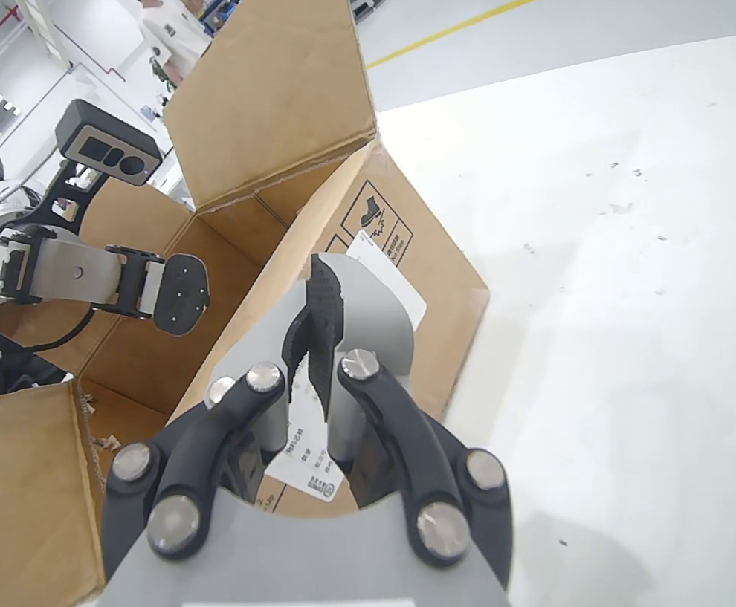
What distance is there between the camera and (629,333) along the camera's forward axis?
225 millimetres

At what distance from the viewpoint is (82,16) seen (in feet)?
14.987

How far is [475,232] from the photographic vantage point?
0.342 m

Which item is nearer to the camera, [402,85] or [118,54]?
[402,85]

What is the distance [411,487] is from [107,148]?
0.279 meters

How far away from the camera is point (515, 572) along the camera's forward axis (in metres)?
0.195

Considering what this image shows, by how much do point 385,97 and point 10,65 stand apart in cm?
664.7

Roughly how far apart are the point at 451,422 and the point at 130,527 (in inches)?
8.82

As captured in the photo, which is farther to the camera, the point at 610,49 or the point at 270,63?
the point at 610,49

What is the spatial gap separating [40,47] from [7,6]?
2.383 ft

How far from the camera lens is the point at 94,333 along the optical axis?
32.5 cm

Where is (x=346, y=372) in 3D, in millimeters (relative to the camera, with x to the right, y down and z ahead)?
(-6, 16, 86)

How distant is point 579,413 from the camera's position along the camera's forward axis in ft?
0.718

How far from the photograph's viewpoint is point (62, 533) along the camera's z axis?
143 millimetres

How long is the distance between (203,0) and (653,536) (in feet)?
20.669

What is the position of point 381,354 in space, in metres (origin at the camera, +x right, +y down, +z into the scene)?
(0.003, 0.014, 0.099)

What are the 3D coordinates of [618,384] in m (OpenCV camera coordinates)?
(0.139, 0.045, 0.215)

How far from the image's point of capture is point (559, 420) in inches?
8.76

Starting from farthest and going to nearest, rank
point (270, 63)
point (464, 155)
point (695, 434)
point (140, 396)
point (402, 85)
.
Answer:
1. point (402, 85)
2. point (464, 155)
3. point (140, 396)
4. point (270, 63)
5. point (695, 434)

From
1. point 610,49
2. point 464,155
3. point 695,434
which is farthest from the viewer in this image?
point 610,49

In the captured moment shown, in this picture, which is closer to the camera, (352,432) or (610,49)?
(352,432)

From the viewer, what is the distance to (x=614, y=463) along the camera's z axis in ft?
0.646

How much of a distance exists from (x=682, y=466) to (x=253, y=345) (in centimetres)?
21.0
